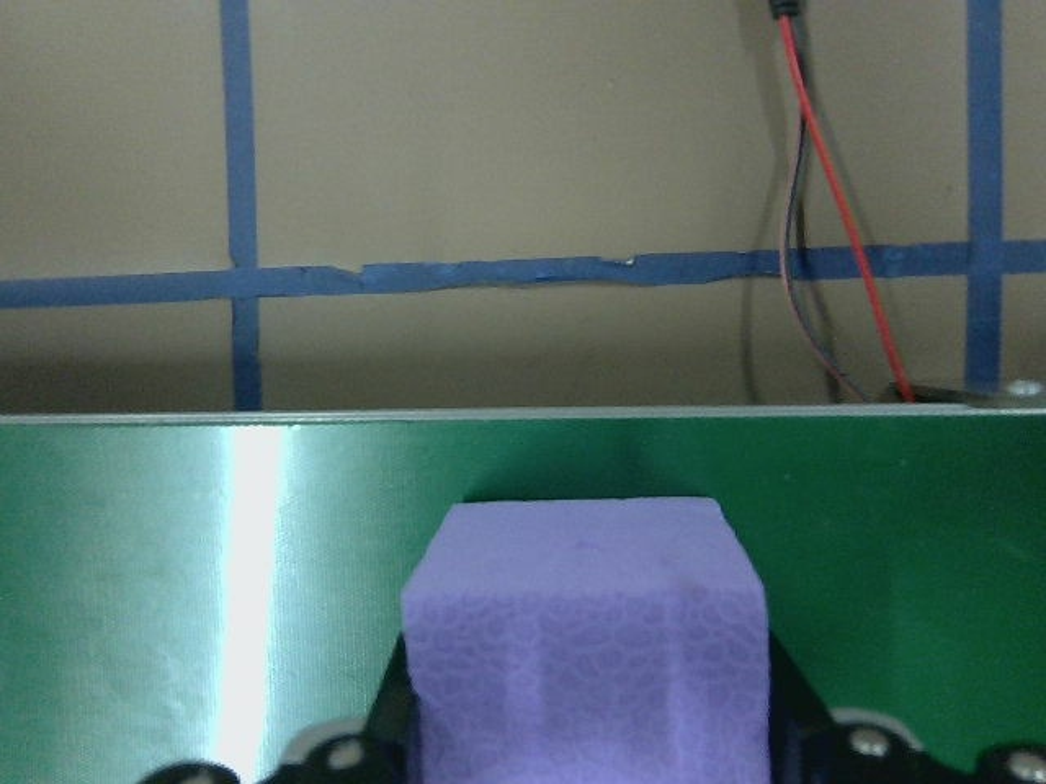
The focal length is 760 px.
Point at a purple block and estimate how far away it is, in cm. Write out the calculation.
Location: (584, 645)
Edges: (404, 641), (768, 641)
Apparent size = 768 - 404 = 364 px
True size ≈ 6.2 cm
Depth = focal length · true size / apparent size = 760 · 6.2 / 364 = 12.9 cm
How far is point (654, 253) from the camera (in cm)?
24.4
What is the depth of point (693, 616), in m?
0.126
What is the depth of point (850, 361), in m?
0.239
